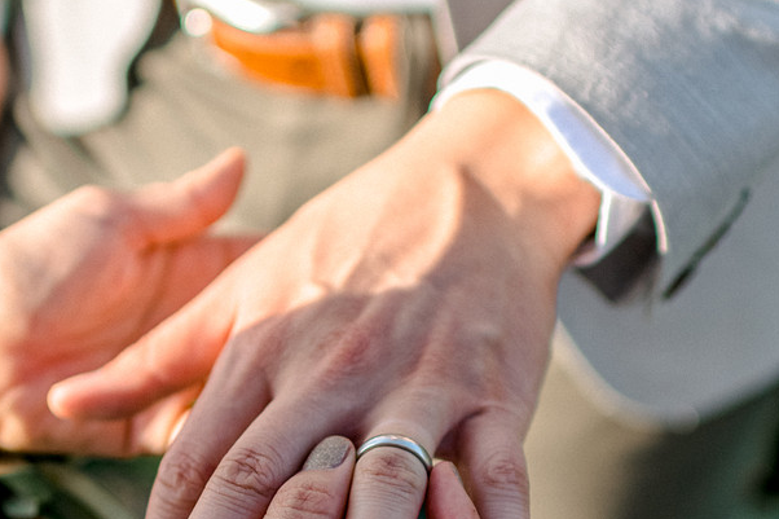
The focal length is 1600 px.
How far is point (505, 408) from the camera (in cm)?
50.7
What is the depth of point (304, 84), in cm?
72.6
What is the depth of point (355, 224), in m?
0.529
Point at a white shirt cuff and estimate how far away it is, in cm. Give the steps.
Pixel: (572, 143)
Endpoints: (484, 60), (641, 218)
Size in the image = √((641 - 484)² + (218 - 60)²) = 223 px
Real size ≈ 7.4 cm
Distance = focal length · real size / size in the image = 1600 · 7.4 / 223 = 53.1 cm
